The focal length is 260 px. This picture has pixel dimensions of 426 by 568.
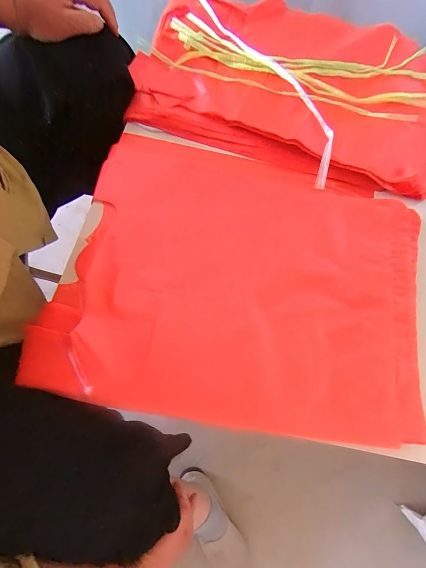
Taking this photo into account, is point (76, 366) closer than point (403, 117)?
Yes

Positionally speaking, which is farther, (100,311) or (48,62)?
(48,62)

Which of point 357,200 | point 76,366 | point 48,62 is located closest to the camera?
point 76,366

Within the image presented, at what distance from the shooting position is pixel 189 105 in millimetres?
483

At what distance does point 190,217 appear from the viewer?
0.426 metres

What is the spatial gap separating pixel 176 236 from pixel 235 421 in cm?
27.4

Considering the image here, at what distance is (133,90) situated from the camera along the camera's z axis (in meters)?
0.506

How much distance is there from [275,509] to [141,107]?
0.968 meters

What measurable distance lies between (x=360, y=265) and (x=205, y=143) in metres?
0.326

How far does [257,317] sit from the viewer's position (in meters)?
0.348

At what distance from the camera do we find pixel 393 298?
0.346m

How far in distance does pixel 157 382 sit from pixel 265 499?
0.617 meters

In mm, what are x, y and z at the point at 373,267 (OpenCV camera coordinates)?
(231, -19, 365)

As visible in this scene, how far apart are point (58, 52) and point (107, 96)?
0.074 meters

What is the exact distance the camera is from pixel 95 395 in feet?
1.010

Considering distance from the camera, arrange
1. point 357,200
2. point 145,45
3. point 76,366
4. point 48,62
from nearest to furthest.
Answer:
point 76,366 < point 357,200 < point 48,62 < point 145,45

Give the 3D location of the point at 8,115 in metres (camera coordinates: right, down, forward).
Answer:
(-0.364, -0.292, 0.541)

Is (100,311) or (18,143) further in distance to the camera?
(18,143)

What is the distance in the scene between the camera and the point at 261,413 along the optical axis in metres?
0.295

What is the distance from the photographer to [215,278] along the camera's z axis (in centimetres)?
38.1

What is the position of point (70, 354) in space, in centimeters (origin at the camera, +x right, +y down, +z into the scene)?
(-17.5, 9.2, 32.5)

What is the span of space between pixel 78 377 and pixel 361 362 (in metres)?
0.356

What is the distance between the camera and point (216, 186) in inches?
17.72
